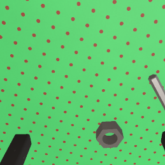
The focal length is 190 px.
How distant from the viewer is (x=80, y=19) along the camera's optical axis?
10.2 cm

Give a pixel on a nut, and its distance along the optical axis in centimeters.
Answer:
(109, 139), 13.4 centimeters

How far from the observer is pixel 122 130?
0.14 m

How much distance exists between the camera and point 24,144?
12.1 centimetres

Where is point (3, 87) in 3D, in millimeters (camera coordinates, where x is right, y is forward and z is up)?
(-49, 123, -3)

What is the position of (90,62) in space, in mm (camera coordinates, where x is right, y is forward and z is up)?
(5, 113, 12)

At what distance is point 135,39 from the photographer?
105 mm

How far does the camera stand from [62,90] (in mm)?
122

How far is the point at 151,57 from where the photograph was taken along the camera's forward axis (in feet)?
0.36

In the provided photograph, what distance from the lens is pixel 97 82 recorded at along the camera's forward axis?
0.390 ft

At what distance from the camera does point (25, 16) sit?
4.06 inches
